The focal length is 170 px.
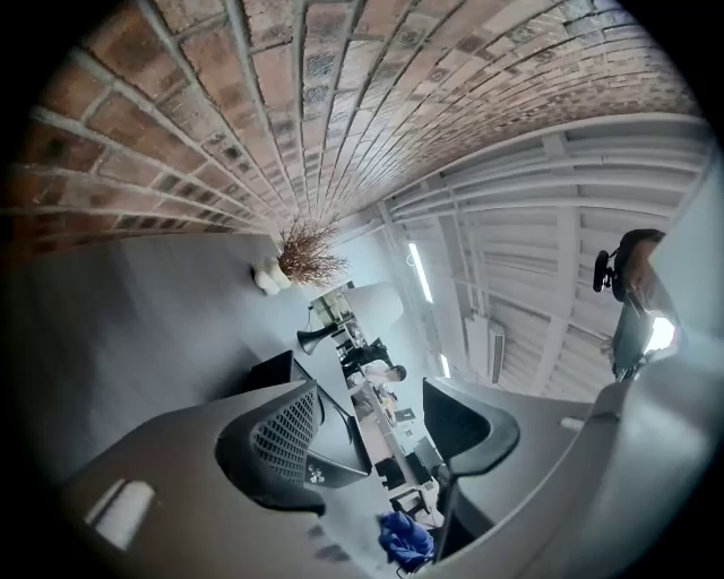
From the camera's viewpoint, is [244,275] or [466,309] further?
[466,309]

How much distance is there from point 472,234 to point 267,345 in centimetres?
244.9

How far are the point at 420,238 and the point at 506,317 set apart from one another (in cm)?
205.9

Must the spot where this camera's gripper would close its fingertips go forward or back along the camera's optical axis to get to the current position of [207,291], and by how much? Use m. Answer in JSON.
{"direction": "forward", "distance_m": 0.112}

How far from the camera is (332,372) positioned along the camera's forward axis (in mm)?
696

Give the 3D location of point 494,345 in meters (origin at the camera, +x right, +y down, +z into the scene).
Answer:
(1.974, 0.833, 2.186)

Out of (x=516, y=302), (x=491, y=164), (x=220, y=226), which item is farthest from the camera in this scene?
(x=516, y=302)

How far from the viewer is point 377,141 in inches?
18.89

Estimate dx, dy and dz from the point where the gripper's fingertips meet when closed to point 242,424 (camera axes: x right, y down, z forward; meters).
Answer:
(-0.057, 0.000, -0.061)

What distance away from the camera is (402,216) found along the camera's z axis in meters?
3.020

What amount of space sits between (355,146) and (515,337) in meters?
3.121

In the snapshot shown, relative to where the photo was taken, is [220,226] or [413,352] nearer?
[220,226]

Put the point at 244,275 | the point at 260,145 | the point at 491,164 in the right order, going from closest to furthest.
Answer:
the point at 260,145
the point at 244,275
the point at 491,164

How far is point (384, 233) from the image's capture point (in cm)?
338.7

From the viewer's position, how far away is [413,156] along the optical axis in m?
0.799

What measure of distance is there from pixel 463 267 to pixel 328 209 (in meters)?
2.095

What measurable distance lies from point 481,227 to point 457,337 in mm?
2278

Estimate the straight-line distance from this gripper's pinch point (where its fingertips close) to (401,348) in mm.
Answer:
4350

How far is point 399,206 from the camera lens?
276.4 cm

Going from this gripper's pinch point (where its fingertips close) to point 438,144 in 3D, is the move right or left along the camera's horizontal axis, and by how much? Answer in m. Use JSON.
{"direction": "right", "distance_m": 0.363}

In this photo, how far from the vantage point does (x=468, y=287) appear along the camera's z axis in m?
2.329

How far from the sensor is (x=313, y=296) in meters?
3.686

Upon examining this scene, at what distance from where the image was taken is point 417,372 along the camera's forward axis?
4.286 metres

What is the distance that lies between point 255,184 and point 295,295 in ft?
1.676

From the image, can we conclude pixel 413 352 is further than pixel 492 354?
Yes

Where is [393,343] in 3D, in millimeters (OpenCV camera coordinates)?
(674, 1286, 4076)

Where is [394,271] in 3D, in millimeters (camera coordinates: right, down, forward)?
(667, -449, 3944)
